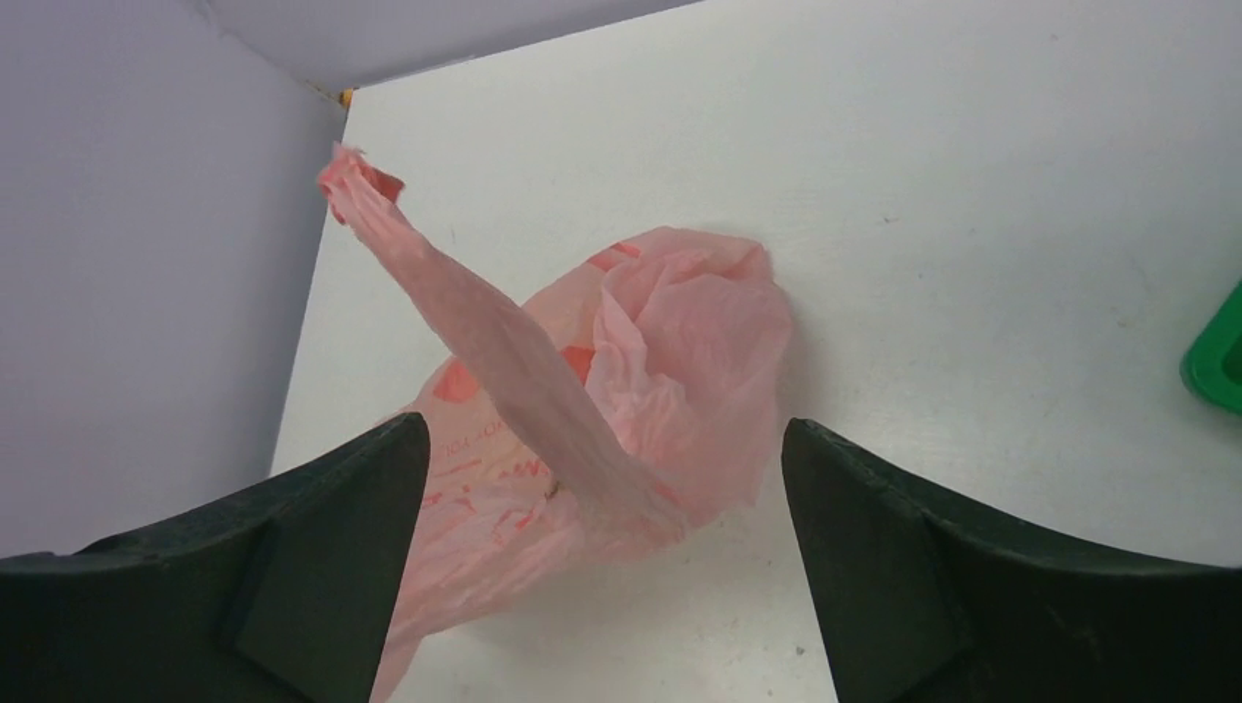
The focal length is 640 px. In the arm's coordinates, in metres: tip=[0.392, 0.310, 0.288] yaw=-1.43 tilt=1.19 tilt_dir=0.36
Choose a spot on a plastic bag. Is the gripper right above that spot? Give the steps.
Plastic bag: at (563, 413)
Going straight down, the gripper lands at: (828, 487)
Error right in the image ≈ -0.028 m
Error up in the image ≈ 0.009 m
Image right, in the arm's axes = (cos(yaw), sin(yaw)) = (cos(-1.43), sin(-1.43)) = (0.140, -0.990)
Image up, in the arm's axes = (-sin(yaw), cos(yaw)) = (0.990, 0.140)
Move = error right × image right + error up × image up = -0.028 × (0.140, -0.990) + 0.009 × (0.990, 0.140) = (0.005, 0.029) m
Target = tip + move = (0.392, 0.310) + (0.005, 0.029) = (0.397, 0.339) m
Distance to move = √(0.005² + 0.029²) = 0.029 m
Lined up (within 0.02 m)? 0.029 ≥ 0.02, so no
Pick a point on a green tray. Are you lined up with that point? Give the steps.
Green tray: at (1213, 358)
Going straight down, the gripper lands at: (828, 487)
Error right in the image ≈ 0.176 m
Error up in the image ≈ 0.047 m
Image right, in the arm's axes = (cos(yaw), sin(yaw)) = (cos(-1.43), sin(-1.43)) = (0.140, -0.990)
Image up, in the arm's axes = (-sin(yaw), cos(yaw)) = (0.990, 0.140)
Move = error right × image right + error up × image up = 0.176 × (0.140, -0.990) + 0.047 × (0.990, 0.140) = (0.071, -0.168) m
Target = tip + move = (0.392, 0.310) + (0.071, -0.168) = (0.463, 0.142) m
Distance to move = √(0.071² + (-0.168)²) = 0.182 m
Lined up (within 0.02 m)? 0.182 ≥ 0.02, so no
